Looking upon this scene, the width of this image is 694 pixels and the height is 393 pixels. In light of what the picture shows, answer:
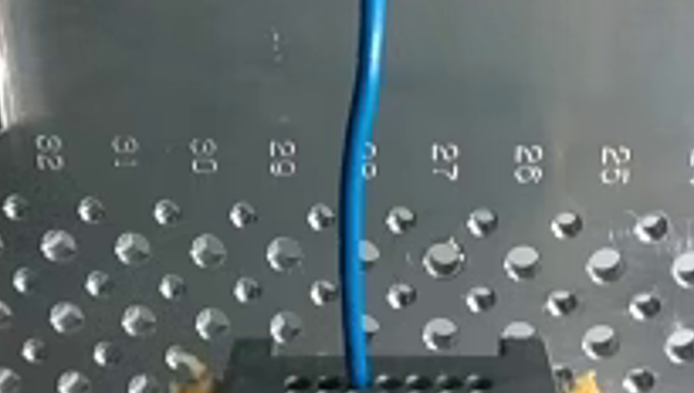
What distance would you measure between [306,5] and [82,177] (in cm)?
7.2

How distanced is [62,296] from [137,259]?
0.078ft

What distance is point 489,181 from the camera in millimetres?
245

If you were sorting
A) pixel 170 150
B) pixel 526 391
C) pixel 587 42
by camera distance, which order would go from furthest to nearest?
pixel 170 150
pixel 587 42
pixel 526 391

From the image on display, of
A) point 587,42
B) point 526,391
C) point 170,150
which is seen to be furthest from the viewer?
point 170,150

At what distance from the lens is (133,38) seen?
249mm

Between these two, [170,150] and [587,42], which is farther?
[170,150]

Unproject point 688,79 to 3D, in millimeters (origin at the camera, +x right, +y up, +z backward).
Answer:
(77, 26, -232)

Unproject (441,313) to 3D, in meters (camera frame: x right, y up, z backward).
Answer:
(0.024, -0.029, -0.255)

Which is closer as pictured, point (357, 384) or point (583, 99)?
point (357, 384)

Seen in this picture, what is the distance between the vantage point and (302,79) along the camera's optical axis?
245 mm

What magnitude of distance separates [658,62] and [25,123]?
15.3 cm

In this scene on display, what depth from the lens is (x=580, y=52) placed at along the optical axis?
23.4 cm

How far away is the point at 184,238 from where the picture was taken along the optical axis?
26.1cm

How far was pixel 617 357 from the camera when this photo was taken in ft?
0.824

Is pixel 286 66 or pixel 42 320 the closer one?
pixel 286 66

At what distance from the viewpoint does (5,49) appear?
0.254 m

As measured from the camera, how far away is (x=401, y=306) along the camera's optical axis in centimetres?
25.7

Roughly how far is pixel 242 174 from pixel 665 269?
10.6cm

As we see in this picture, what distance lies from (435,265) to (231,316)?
0.055m

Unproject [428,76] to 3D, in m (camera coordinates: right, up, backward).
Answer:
(0.019, 0.028, -0.241)

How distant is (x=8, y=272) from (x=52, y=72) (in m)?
0.055

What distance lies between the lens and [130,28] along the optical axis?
248 mm
